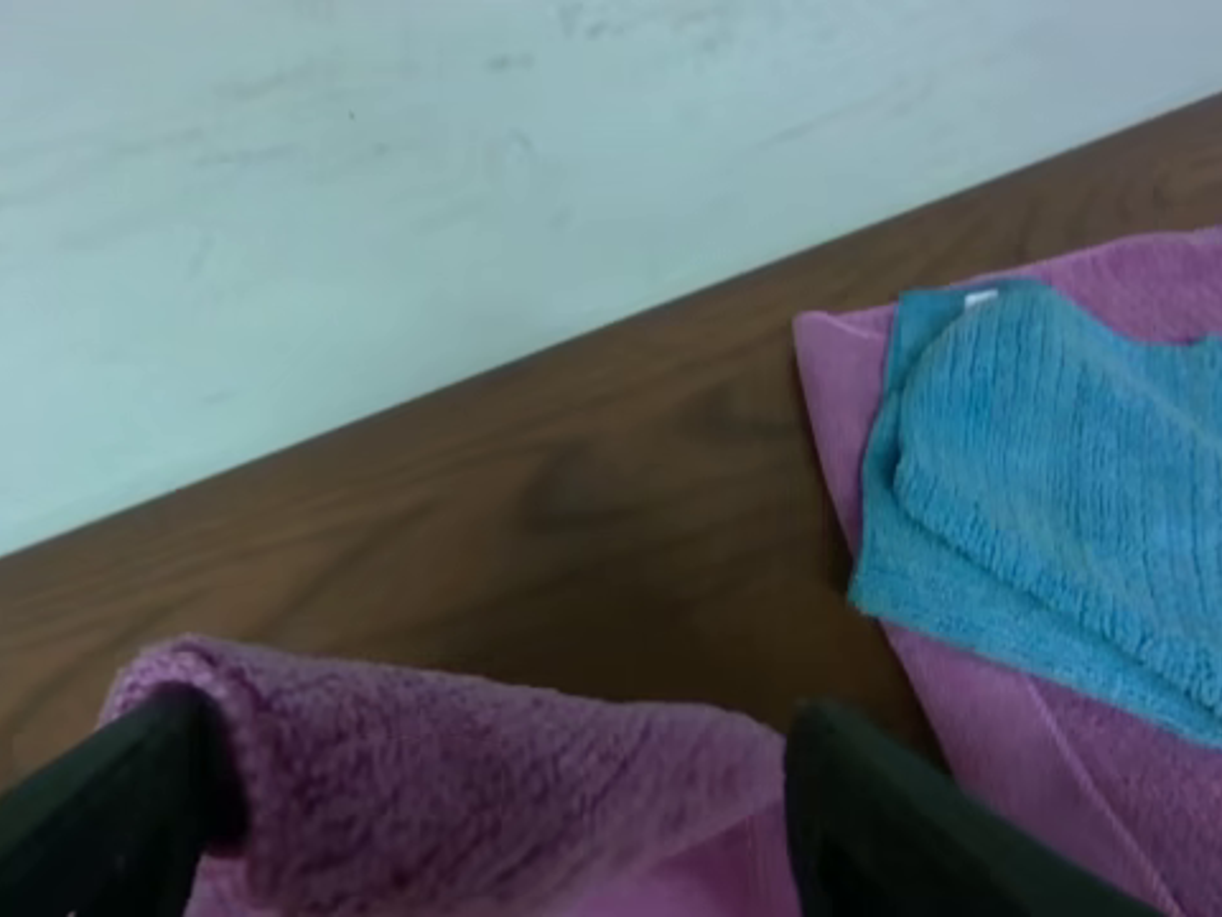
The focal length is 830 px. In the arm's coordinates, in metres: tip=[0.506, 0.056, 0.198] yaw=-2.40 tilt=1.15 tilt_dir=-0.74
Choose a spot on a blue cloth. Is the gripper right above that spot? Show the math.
Blue cloth: pixel (1093, 469)
Going straight down, the gripper lands: below the picture
Gap right in the picture ~ 0.187 m
Gap up in the picture ~ 0.158 m
Picture right, in the arm's axes = (cos(yaw), sin(yaw)) = (cos(-2.40), sin(-2.40)) = (-0.737, -0.675)
Picture up, in the arm's axes = (-sin(yaw), cos(yaw)) = (0.675, -0.737)
Move = gap right * picture right + gap up * picture up = 0.187 * (-0.737, -0.675) + 0.158 * (0.675, -0.737) = (-0.031, -0.243) m
New position = tip + move = (0.506, 0.056) + (-0.031, -0.243) = (0.475, -0.187) m
Length of the move = sqrt((-0.031)**2 + (-0.243)**2) = 0.245 m
Lined up (within 0.02 m)? 0.245 >= 0.02, so no
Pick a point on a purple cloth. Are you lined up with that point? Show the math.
Purple cloth: pixel (1177, 816)
Going straight down, the gripper lands: below the picture
Gap right in the picture ~ 0.167 m
Gap up in the picture ~ 0.044 m
Picture right, in the arm's axes = (cos(yaw), sin(yaw)) = (cos(-2.40), sin(-2.40)) = (-0.737, -0.675)
Picture up, in the arm's axes = (-sin(yaw), cos(yaw)) = (0.675, -0.737)
Move = gap right * picture right + gap up * picture up = 0.167 * (-0.737, -0.675) + 0.044 * (0.675, -0.737) = (-0.093, -0.145) m
New position = tip + move = (0.506, 0.056) + (-0.093, -0.145) = (0.413, -0.089) m
Length of the move = sqrt((-0.093)**2 + (-0.145)**2) = 0.172 m
Lined up (within 0.02 m)? 0.172 >= 0.02, so no
